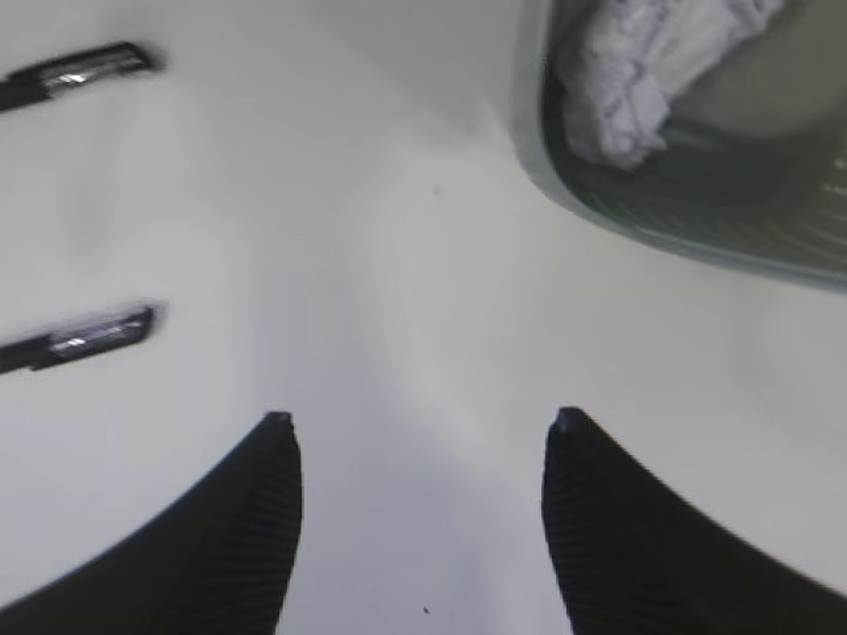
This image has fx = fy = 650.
Measured along the approach axis, the fingertips are short of the waste paper at [655, 65] by 12.5cm.
The TCP, moving up or down in the tool frame to center on the waste paper at [655, 65], needs to go 5.2cm up.
To be in line with the waste paper at [655, 65], the fingertips should slide 8.0cm to the right.
